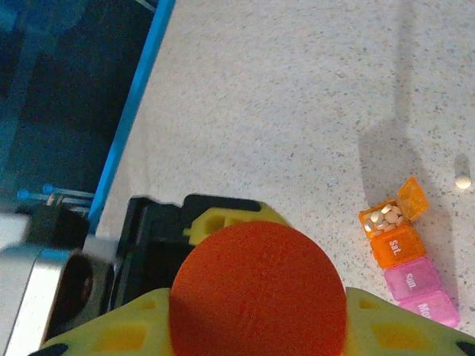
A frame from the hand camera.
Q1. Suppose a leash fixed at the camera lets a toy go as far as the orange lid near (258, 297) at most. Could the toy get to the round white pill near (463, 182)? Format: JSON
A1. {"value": "no"}

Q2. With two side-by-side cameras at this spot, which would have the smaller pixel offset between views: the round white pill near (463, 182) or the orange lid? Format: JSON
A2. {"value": "the round white pill"}

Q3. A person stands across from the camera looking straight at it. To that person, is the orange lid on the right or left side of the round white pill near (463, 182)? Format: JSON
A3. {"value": "right"}

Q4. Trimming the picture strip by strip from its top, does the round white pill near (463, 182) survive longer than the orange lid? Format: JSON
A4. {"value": "no"}

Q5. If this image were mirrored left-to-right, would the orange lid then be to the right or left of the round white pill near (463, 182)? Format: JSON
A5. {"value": "right"}

